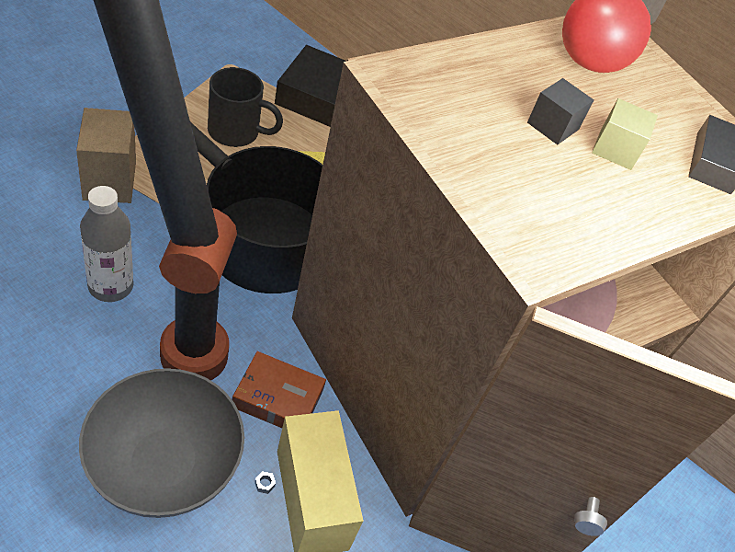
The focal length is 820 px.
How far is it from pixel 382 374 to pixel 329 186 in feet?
0.649

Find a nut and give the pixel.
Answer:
(265, 477)

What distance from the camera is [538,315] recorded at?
584 mm

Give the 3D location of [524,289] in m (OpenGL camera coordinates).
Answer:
(0.114, -0.010, -0.596)

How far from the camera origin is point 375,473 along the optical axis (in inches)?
36.07

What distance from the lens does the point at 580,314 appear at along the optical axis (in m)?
0.832

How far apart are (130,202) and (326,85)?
35.2 cm

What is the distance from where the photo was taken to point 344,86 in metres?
0.729

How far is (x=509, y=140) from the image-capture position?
0.697 m

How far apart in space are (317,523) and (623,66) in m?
0.514

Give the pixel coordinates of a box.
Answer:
(107, 152)

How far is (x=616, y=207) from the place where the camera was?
67.0cm

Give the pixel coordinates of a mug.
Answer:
[238,116]

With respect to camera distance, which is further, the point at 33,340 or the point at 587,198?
the point at 33,340

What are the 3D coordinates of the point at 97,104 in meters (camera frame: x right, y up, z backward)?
(-0.390, 0.248, -1.189)

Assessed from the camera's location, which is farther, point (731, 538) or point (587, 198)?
point (731, 538)

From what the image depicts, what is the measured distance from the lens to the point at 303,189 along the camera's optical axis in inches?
43.61

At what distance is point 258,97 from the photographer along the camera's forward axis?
1139 mm

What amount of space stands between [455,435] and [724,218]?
29.7 centimetres
